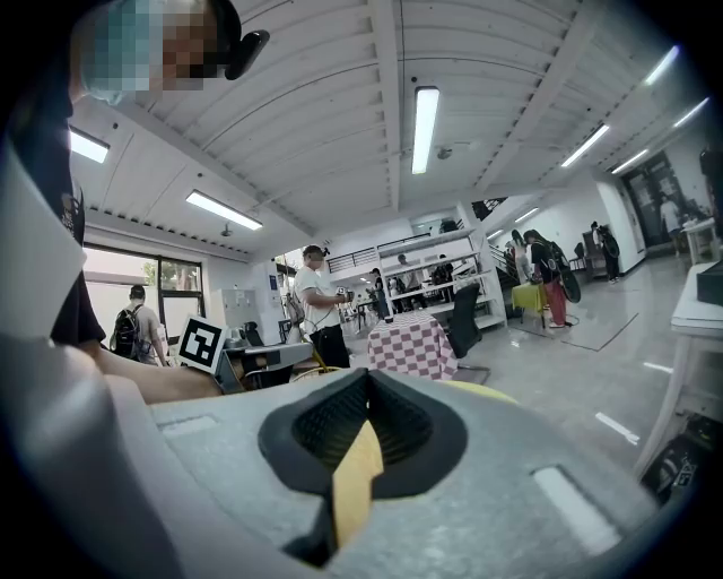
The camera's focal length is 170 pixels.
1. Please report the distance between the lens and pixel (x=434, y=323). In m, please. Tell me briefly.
Roughly 1.37 m from the viewpoint.
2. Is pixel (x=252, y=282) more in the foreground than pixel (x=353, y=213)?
No
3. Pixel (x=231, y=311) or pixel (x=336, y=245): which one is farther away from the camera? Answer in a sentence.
That's pixel (x=336, y=245).
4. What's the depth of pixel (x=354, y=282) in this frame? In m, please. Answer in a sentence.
I'd estimate 5.75 m.
